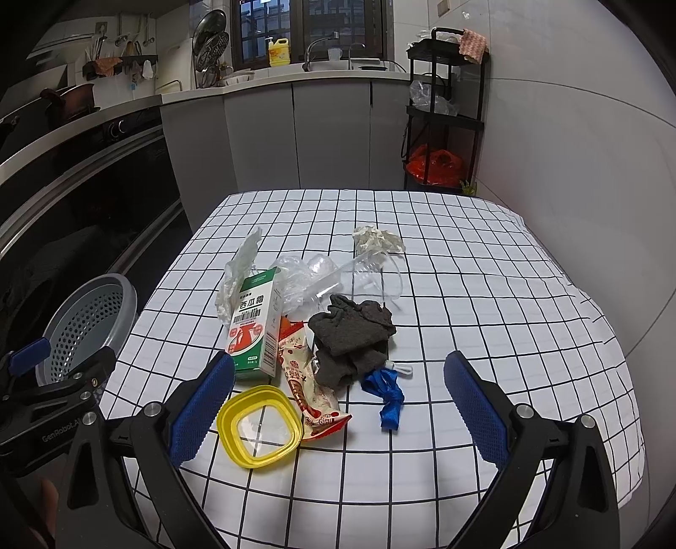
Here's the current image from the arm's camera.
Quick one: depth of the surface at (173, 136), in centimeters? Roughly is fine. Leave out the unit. 66
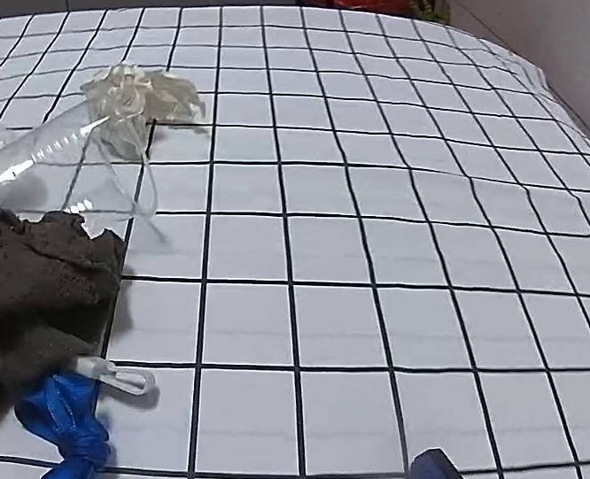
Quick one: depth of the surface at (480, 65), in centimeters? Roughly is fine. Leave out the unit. 48
